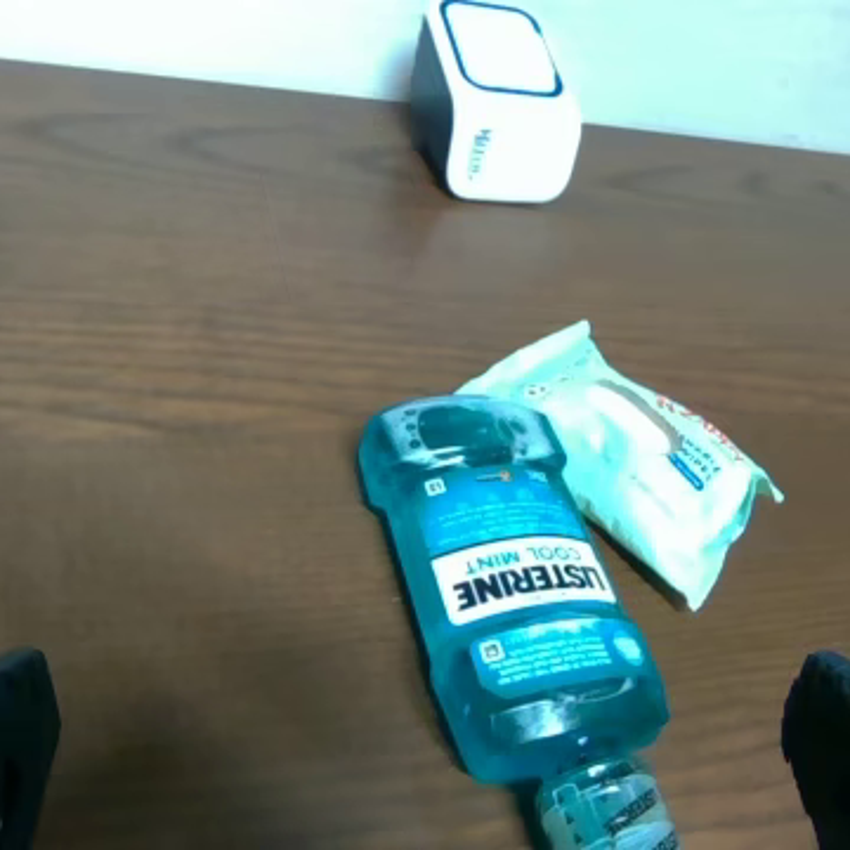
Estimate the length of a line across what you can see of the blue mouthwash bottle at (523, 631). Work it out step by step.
Physical size ≈ 6.3 cm
Edge pixels: (429, 672), (613, 593)
Size in pixels = √((613 − 429)² + (672 − 593)²) = 200 px
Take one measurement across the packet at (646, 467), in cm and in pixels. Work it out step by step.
Physical size ≈ 12.2 cm
Edge pixels: (517, 353), (731, 542)
Size in pixels = √((731 − 517)² + (542 − 353)²) = 286 px
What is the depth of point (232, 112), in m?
0.515
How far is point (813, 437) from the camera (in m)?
0.386
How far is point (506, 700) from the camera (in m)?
0.208
